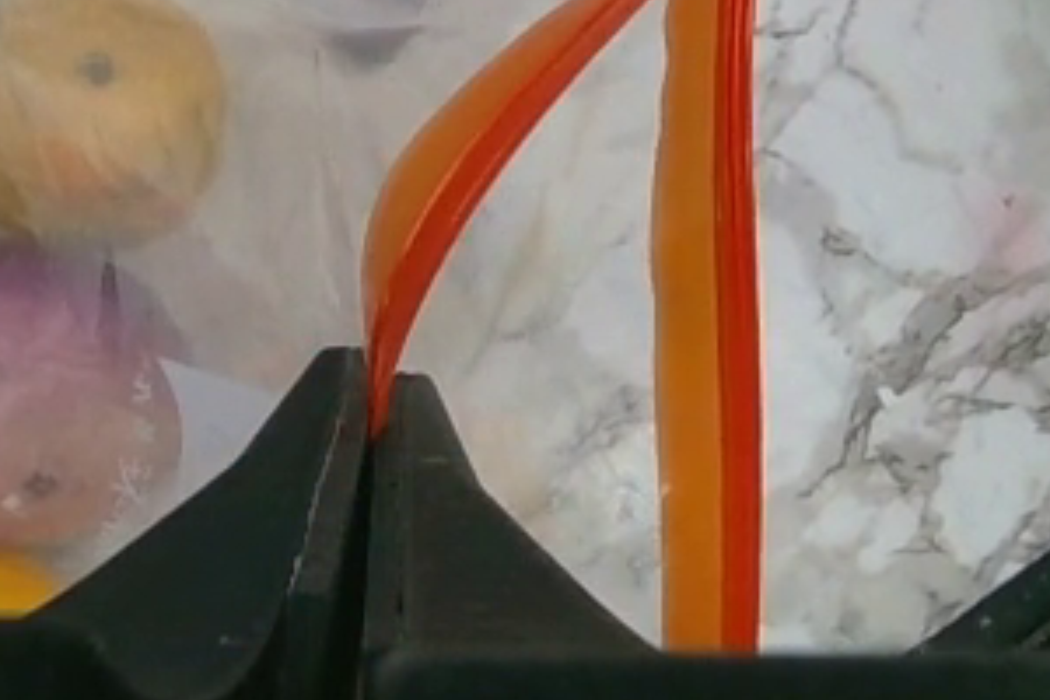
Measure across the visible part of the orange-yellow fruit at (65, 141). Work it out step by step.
Physical size ≈ 7.5 cm
Edges: (1, 227), (171, 0)
Size in the image = √((171 - 1)² + (227 - 0)²) = 284 px
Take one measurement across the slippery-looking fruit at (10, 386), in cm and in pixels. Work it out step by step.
Physical size ≈ 7.4 cm
Edges: (10, 243), (10, 544)
Size in the image = 544 - 243 = 301 px
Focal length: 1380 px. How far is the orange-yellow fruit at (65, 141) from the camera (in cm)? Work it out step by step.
Distance = focal length · physical size / size in the image = 1380 · 7.5 / 284 = 36.4 cm
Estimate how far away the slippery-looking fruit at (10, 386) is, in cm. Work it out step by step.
Distance = focal length · physical size / size in the image = 1380 · 7.4 / 301 = 33.9 cm
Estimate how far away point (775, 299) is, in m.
0.425
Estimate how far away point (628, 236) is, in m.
0.413
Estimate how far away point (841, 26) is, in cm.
44.4
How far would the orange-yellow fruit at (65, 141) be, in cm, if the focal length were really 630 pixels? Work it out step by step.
Distance = focal length · physical size / size in the image = 630 · 7.5 / 284 = 16.6 cm
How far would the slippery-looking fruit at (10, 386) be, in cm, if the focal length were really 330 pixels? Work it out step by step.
Distance = focal length · physical size / size in the image = 330 · 7.4 / 301 = 8.1 cm
